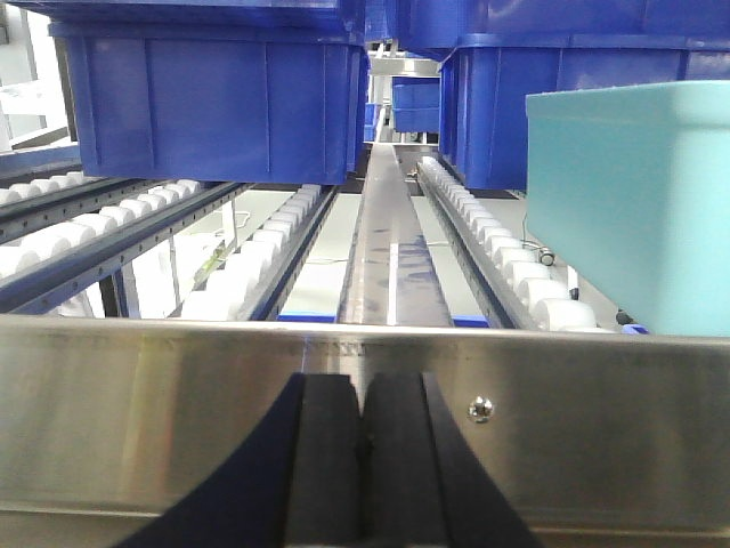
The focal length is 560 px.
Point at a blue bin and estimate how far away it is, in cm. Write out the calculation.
Location: (207, 103)
Opposite edges: (204, 179), (210, 27)
Span in the image = √((210 - 204)² + (179 - 27)²) = 152 px
Physical span ≈ 18.2 cm
Distance = focal length × physical span / span in the image = 560 × 18.2 / 152 = 67.1 cm
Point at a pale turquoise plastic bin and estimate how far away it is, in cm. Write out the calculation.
Location: (630, 162)
Opposite edges: (628, 87), (628, 311)
Span in the image = 311 - 87 = 224 px
Physical span ≈ 10.5 cm
Distance = focal length × physical span / span in the image = 560 × 10.5 / 224 = 26.2 cm
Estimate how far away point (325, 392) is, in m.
0.100
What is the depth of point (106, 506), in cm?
19.7
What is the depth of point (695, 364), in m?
0.193
